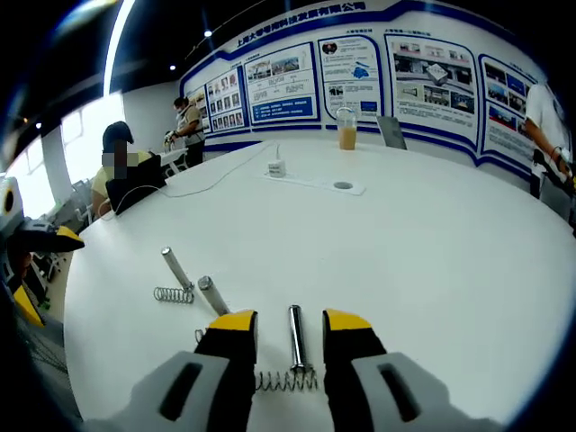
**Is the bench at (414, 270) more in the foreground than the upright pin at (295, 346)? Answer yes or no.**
No

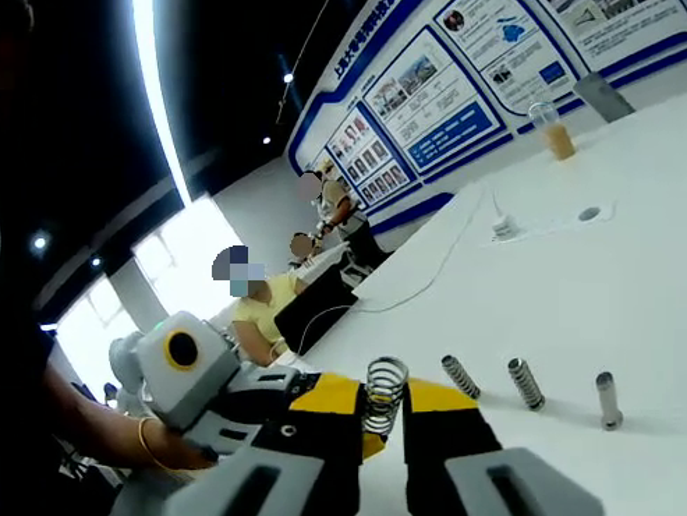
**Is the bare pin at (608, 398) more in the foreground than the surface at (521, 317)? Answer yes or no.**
Yes

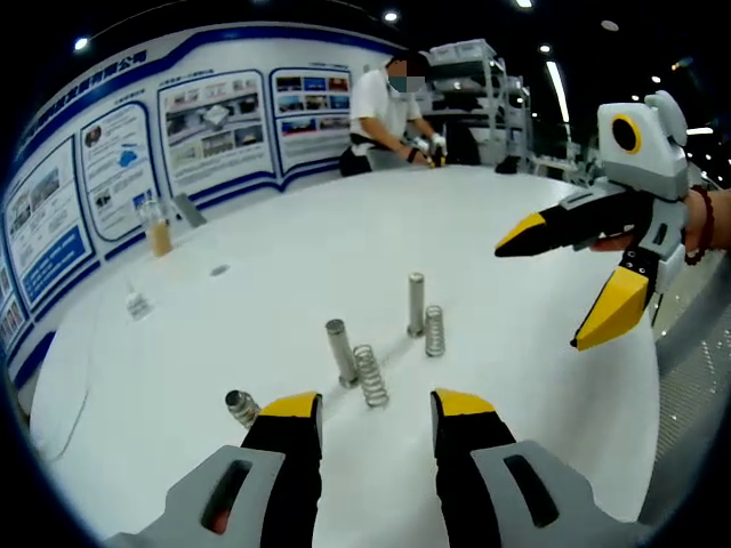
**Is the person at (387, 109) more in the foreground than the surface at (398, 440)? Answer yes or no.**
No

